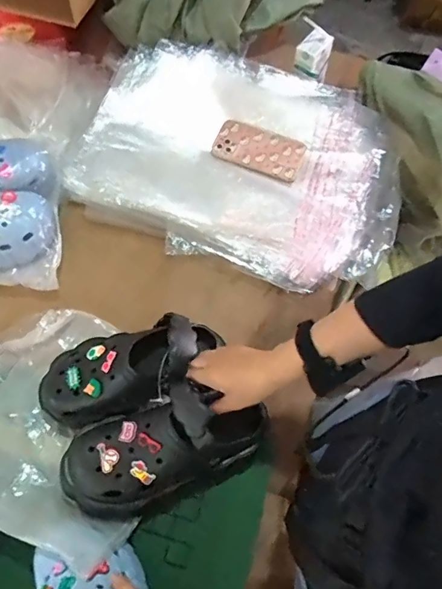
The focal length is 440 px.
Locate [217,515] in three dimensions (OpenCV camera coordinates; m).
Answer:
(-0.006, 0.314, 0.629)

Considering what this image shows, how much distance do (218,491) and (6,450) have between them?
305 mm

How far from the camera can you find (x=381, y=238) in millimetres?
755

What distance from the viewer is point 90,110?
829 mm

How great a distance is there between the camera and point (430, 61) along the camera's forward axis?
3.372ft

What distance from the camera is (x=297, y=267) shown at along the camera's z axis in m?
0.709

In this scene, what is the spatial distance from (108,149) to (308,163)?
0.346m

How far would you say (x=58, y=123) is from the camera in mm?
799

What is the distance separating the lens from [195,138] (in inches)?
31.31

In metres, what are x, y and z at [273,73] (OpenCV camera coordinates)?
(0.095, -0.397, 0.796)

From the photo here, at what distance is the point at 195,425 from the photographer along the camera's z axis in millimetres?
534

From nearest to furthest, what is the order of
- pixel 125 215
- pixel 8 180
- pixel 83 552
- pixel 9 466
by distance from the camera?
pixel 83 552 < pixel 9 466 < pixel 8 180 < pixel 125 215

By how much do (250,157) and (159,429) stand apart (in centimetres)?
48.9

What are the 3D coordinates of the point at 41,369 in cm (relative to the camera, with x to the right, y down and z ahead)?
(-27.4, 11.5, 67.9)

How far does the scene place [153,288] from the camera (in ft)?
2.487

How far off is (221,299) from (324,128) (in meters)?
0.348

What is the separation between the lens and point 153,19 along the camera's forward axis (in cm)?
83.4

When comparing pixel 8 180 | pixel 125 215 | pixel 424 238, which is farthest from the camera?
pixel 424 238

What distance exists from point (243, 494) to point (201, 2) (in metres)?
0.836

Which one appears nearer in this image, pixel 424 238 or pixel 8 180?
pixel 8 180

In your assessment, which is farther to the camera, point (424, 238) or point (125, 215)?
point (424, 238)

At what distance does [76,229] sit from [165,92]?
298 millimetres
